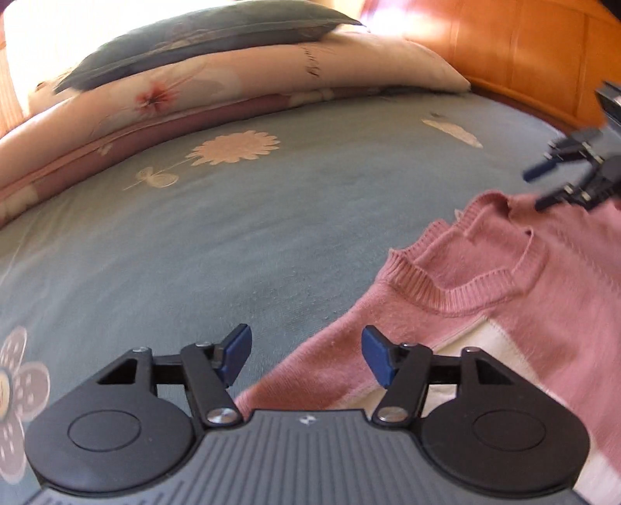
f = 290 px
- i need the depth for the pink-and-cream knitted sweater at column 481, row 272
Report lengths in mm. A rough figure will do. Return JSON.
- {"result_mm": 202}
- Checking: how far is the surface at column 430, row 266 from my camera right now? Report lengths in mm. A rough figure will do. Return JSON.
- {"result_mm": 211}
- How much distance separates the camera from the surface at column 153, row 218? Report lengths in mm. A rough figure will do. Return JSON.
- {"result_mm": 295}
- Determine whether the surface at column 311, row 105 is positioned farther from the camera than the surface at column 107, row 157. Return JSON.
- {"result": true}
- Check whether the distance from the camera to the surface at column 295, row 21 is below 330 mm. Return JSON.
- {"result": false}
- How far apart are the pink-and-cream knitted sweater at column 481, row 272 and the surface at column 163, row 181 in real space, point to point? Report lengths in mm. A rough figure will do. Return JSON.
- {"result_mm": 396}
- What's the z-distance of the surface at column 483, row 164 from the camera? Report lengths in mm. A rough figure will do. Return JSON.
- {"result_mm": 351}
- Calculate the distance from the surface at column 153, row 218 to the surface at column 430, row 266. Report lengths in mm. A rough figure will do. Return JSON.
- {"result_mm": 289}
